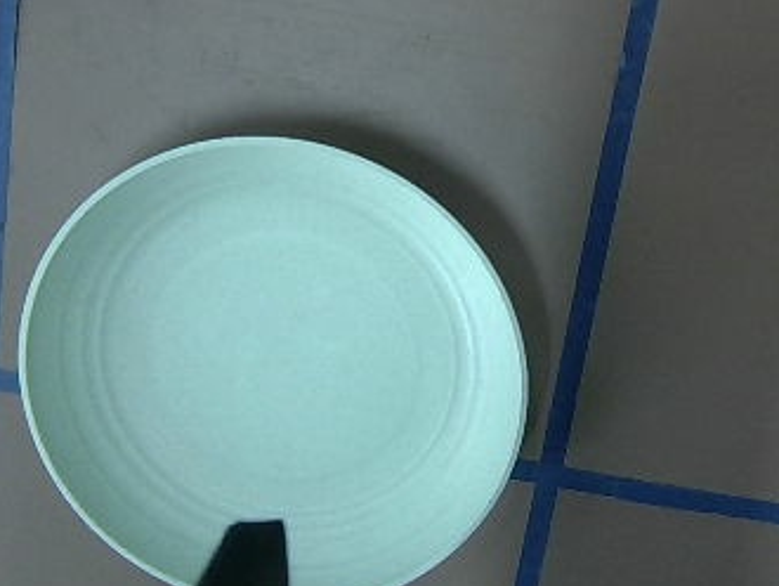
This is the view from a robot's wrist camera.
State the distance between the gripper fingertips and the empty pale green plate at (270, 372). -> 31.5 centimeters
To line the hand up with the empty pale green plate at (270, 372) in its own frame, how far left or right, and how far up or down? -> 12.0 centimeters to the left, then 6.4 centimeters down
